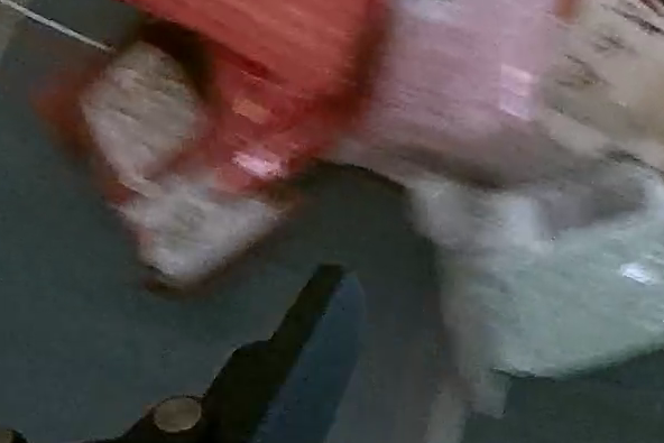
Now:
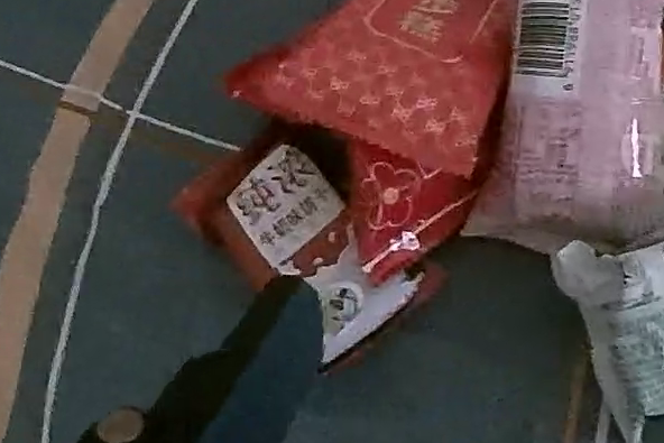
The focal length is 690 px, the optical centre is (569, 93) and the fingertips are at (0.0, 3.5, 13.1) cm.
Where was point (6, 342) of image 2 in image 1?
out of view
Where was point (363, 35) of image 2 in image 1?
out of view
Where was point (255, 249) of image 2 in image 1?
[110, 155]
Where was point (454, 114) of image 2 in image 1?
[329, 29]
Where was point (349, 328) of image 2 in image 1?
[197, 249]
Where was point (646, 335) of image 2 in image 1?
[511, 288]
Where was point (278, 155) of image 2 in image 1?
[146, 58]
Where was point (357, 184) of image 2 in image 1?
[218, 94]
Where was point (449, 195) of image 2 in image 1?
[312, 114]
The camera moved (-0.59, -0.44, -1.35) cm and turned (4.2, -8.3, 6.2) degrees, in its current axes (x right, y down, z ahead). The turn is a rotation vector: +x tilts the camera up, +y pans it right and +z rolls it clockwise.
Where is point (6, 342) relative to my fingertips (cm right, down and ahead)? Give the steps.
Match in image 1: out of view, so can't triangulate
Depth ≈ 19.2 cm
Right of the camera ≈ -22.5 cm
Down from the camera ≈ 9.9 cm
From the fingertips = (right, down, depth) - fingertips = (-22.5, 9.9, 19.2) - (0.0, 3.5, 13.1) = (-22.5, 6.4, 6.1) cm
Between the fingers? no
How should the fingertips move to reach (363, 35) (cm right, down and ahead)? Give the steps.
Match in image 1: out of view, so can't triangulate
Depth ≈ 19.3 cm
Right of the camera ≈ -6.0 cm
Down from the camera ≈ -1.7 cm
From the fingertips = (right, down, depth) - fingertips = (-6.0, -1.7, 19.3) - (0.0, 3.5, 13.1) = (-6.0, -5.2, 6.2) cm
Between the fingers? no
